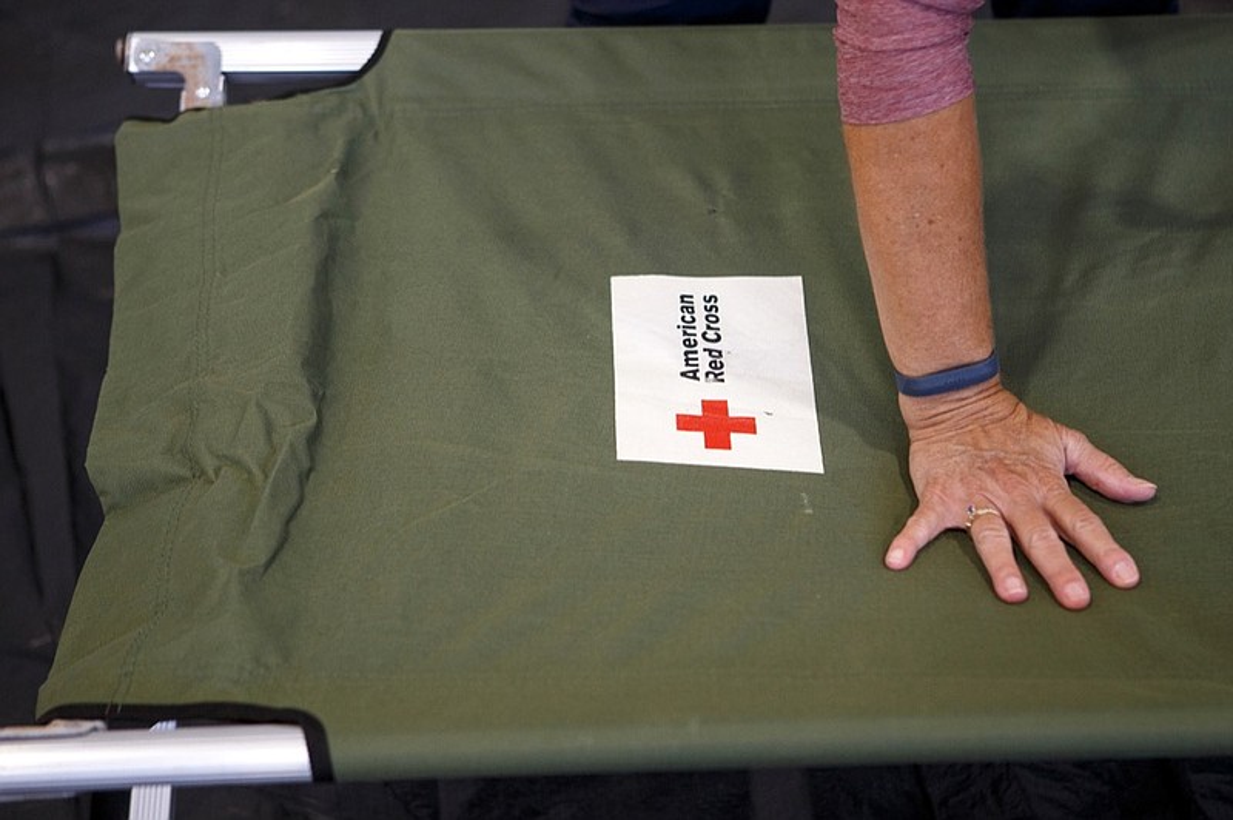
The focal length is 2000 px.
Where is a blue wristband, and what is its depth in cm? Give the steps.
Location: (948, 378)
Opposite edges: (899, 390), (997, 367)
Size in pixels = sqrt((997 - 899)^2 + (390 - 367)^2) = 101 px
Actual size: about 6.2 cm
Distance from the camera = focal length * actual size / size in pixels = 2000 * 6.2 / 101 = 122.8 cm
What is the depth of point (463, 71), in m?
1.490
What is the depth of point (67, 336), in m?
1.714
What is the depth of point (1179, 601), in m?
1.177
